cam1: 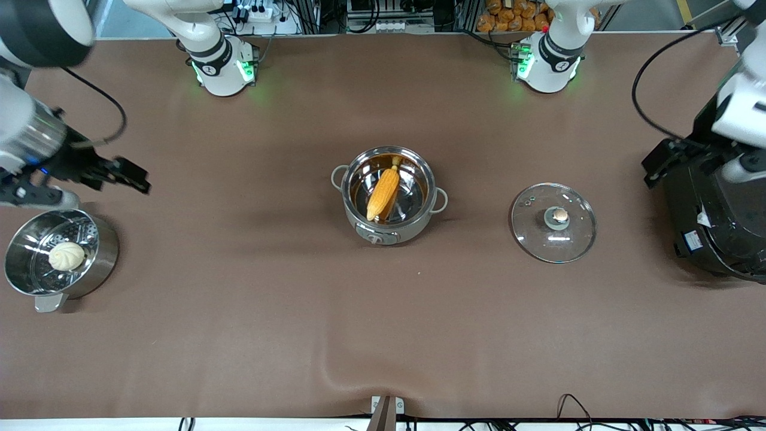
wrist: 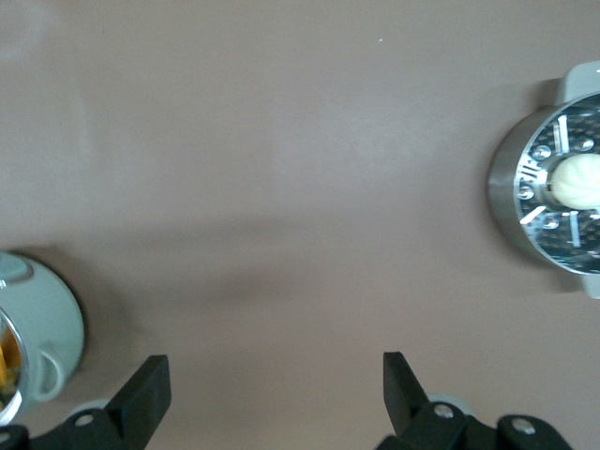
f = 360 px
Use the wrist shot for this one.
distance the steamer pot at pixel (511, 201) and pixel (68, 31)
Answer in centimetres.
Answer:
67.5
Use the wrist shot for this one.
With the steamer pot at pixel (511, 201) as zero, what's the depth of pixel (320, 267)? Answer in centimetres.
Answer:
9.0
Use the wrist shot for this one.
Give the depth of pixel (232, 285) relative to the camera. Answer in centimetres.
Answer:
57.6
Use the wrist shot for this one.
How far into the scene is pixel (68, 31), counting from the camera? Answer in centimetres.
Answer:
53.3
